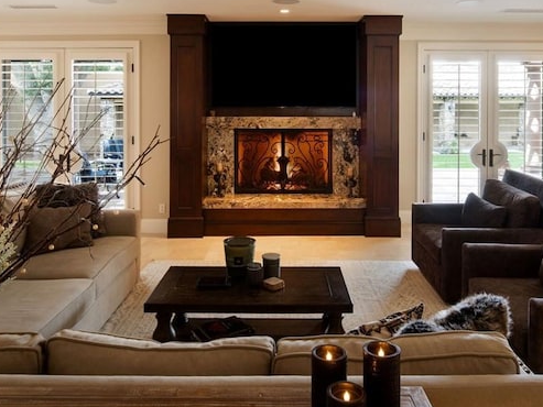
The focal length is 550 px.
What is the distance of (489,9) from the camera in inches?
242

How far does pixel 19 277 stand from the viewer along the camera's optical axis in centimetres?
342

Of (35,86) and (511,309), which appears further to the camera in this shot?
(35,86)

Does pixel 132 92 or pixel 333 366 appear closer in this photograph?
pixel 333 366

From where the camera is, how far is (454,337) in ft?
4.61

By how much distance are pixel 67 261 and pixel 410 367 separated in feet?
9.16

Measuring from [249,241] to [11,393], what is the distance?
235 centimetres

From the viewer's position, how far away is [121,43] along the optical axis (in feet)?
22.6

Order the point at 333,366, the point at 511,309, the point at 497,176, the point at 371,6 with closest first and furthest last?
the point at 333,366 < the point at 511,309 < the point at 371,6 < the point at 497,176

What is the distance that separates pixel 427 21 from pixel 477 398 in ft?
21.1

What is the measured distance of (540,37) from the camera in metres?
7.05

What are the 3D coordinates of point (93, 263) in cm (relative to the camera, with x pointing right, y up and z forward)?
(-116, -39, 360)

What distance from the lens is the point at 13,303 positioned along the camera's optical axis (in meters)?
2.87

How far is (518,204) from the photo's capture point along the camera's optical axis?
4115 mm

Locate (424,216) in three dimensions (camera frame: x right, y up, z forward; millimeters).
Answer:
(1432, -118, 5104)

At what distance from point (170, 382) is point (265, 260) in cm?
210

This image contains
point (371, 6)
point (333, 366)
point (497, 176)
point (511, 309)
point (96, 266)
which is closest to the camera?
point (333, 366)

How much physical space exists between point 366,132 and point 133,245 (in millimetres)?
3462

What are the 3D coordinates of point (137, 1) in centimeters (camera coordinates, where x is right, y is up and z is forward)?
(-144, 217, 590)

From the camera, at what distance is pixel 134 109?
6983 millimetres

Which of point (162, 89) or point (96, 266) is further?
point (162, 89)

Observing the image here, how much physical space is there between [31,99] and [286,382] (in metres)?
6.67

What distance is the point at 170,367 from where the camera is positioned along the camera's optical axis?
53.2 inches
